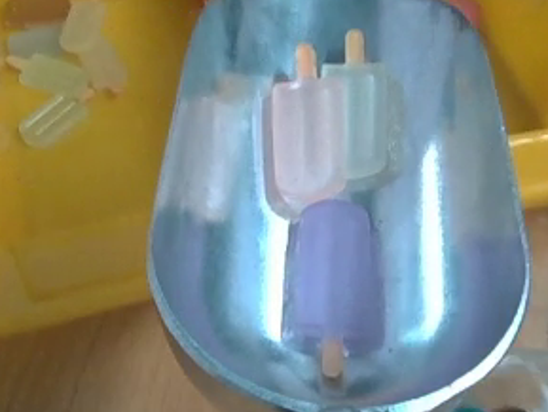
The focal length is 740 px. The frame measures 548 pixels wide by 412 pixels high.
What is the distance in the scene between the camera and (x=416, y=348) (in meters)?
0.11

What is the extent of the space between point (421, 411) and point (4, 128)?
264mm

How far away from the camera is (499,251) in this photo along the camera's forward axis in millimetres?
112

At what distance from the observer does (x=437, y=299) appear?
114 mm

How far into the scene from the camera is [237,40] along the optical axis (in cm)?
14.0

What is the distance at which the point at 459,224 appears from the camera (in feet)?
0.39

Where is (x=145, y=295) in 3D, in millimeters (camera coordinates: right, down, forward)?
(-42, 29, 246)

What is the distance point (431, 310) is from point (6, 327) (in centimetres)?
16.4

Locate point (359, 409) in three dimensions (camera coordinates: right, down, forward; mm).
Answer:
(10, 25, 90)

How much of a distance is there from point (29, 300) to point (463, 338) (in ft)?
0.55

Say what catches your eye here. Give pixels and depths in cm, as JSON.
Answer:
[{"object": "metal scoop", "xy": [467, 251], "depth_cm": 11.6}]

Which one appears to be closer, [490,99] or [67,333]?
[490,99]

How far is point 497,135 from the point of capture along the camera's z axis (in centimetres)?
12.4

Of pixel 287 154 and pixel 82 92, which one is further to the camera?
pixel 82 92

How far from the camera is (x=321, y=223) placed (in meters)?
0.12

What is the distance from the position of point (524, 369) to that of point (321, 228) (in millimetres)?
158

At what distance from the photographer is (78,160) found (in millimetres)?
309

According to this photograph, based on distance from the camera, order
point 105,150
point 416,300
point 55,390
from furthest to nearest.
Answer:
point 105,150
point 55,390
point 416,300
